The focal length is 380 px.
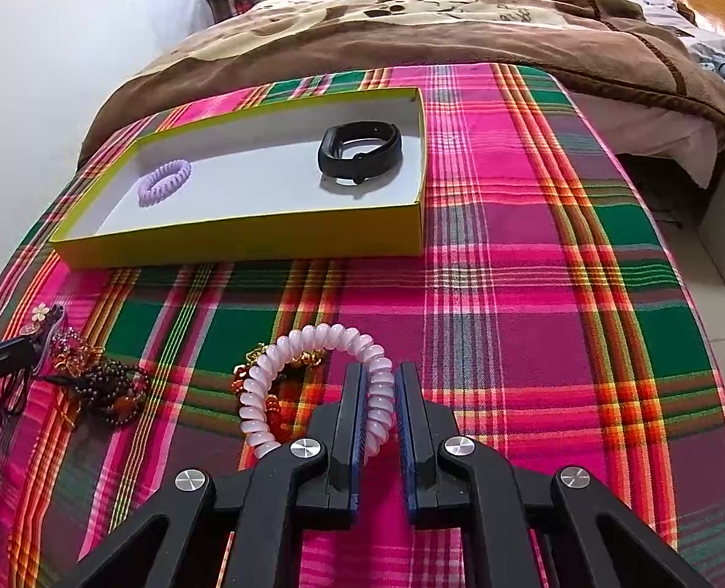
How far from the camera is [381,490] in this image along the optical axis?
121mm

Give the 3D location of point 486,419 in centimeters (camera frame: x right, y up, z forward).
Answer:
(4.7, -4.8, 13.2)

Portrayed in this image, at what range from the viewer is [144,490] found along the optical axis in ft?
0.423

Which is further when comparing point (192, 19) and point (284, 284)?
point (192, 19)

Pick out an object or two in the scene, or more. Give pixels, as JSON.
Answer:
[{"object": "pale pink spiral hair tie", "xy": [313, 354]}]

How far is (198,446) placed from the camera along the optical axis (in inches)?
5.56

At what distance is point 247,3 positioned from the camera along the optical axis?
201.6cm

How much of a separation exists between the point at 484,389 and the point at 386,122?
0.198 m

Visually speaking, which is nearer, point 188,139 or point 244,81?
point 188,139

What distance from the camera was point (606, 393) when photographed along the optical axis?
125 millimetres

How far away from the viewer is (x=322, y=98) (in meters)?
0.269

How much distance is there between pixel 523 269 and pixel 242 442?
0.151 metres

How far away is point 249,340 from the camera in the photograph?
0.173 meters

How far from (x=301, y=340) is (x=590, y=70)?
0.760 meters

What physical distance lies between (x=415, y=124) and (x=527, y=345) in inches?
7.60

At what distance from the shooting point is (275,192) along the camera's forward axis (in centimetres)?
24.2

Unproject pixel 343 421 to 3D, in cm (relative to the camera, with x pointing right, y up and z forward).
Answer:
(-0.5, -3.1, 8.8)

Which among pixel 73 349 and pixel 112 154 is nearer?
pixel 73 349
